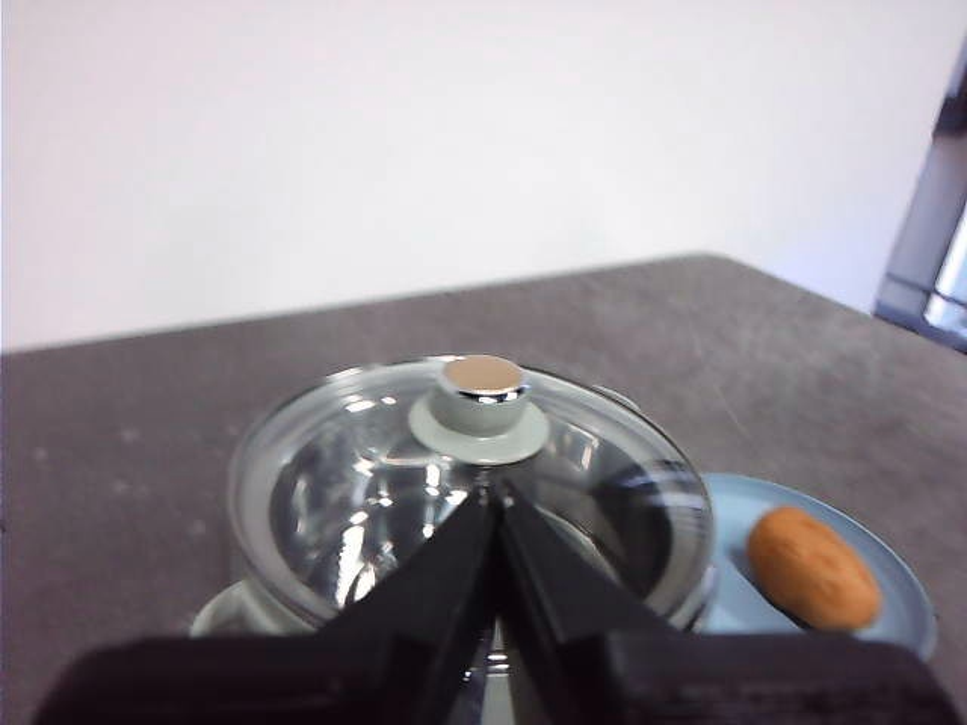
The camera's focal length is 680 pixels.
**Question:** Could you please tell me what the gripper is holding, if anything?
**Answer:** Nothing, as far as I can see.

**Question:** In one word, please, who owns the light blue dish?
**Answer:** Unknown.

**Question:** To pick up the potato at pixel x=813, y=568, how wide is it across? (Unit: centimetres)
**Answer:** Close to 6 centimeters.

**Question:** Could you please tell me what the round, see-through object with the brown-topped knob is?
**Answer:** It is a glass lid on a cooking pot.

